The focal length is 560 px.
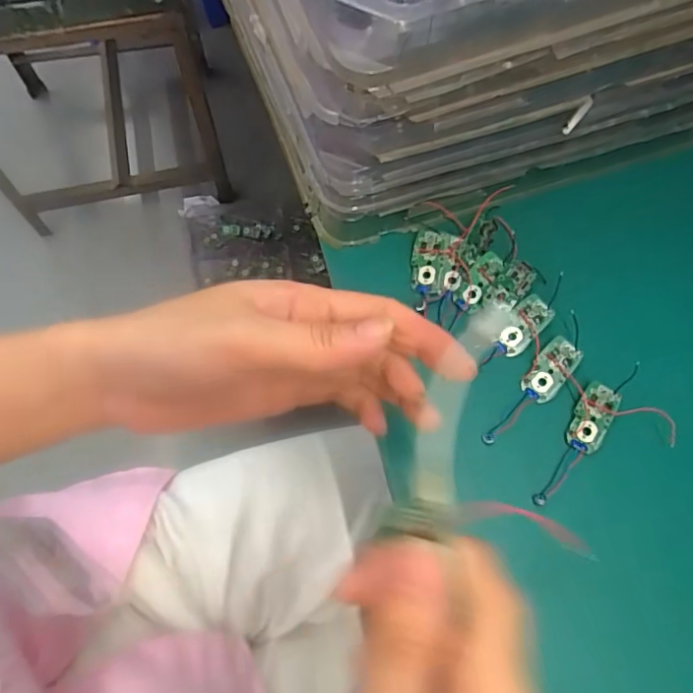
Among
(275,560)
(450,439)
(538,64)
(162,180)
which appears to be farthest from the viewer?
(162,180)

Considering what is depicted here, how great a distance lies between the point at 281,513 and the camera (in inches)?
16.97

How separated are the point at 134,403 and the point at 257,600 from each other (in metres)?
0.255

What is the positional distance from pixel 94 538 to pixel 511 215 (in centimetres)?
36.5

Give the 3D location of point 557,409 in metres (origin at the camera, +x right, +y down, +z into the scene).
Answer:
(0.115, 0.034, 0.306)

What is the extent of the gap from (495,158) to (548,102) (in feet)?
0.130

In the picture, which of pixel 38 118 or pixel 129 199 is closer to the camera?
pixel 129 199

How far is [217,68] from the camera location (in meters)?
1.352

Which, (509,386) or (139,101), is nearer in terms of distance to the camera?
(509,386)

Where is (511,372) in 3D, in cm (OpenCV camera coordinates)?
(9.2, 1.5, 31.4)

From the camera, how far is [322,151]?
297 millimetres

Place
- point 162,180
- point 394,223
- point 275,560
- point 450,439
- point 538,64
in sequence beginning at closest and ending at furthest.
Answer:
point 538,64 < point 450,439 < point 394,223 < point 275,560 < point 162,180

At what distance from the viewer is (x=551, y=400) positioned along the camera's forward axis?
0.308 metres

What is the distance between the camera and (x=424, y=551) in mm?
159

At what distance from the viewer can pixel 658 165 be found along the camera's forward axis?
0.371m

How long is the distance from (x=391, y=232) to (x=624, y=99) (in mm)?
147

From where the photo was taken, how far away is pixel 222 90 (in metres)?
1.381

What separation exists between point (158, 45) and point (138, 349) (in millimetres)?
1319

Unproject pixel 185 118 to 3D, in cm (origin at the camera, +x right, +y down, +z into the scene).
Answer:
(-37.4, -52.9, 130.9)

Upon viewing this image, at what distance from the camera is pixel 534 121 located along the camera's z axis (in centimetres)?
29.8

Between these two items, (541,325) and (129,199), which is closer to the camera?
(541,325)

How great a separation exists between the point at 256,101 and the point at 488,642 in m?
1.453

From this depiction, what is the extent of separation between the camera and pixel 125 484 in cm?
45.8
